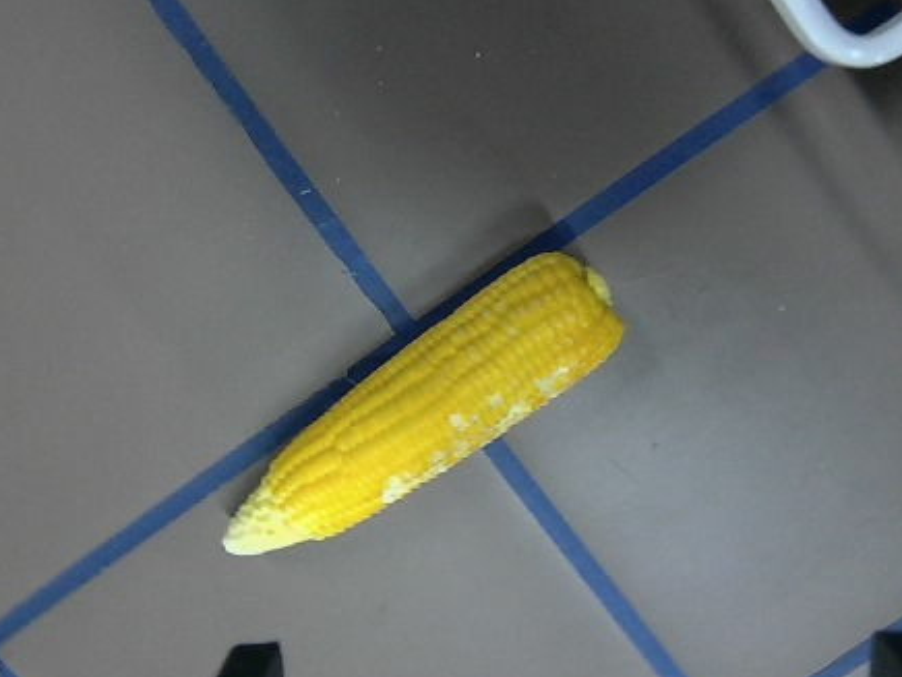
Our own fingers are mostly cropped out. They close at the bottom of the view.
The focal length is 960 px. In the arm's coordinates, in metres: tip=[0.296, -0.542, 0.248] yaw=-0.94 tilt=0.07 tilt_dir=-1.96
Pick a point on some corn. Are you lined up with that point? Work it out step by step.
Corn: pixel (538, 330)
Where the gripper would land: (514, 381)
Gap right in the image ~ 0.009 m
Gap up in the image ~ 0.018 m
Image right, in the arm's axes = (cos(yaw), sin(yaw)) = (cos(-0.94), sin(-0.94)) = (0.590, -0.808)
Image up, in the arm's axes = (-sin(yaw), cos(yaw)) = (0.808, 0.590)
Move = gap right * image right + gap up * image up = 0.009 * (0.590, -0.808) + 0.018 * (0.808, 0.590) = (0.020, 0.003) m
Target = tip + move = (0.296, -0.542) + (0.020, 0.003) = (0.316, -0.539) m
Distance to move = sqrt(0.020**2 + 0.003**2) = 0.02022 m
Lined up (within 0.02 m)? 0.02022 >= 0.02, so no
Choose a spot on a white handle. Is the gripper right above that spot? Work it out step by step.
White handle: pixel (847, 52)
Where the gripper would land: (514, 381)
Gap right in the image ~ 0.081 m
Gap up in the image ~ 0.106 m
Image right, in the arm's axes = (cos(yaw), sin(yaw)) = (cos(-0.94), sin(-0.94)) = (0.590, -0.808)
Image up, in the arm's axes = (-sin(yaw), cos(yaw)) = (0.808, 0.590)
Move = gap right * image right + gap up * image up = 0.081 * (0.590, -0.808) + 0.106 * (0.808, 0.590) = (0.133, -0.003) m
Target = tip + move = (0.296, -0.542) + (0.133, -0.003) = (0.429, -0.545) m
Distance to move = sqrt(0.133**2 + (-0.003)**2) = 0.133 m
Lined up (within 0.02 m)? 0.133 >= 0.02, so no
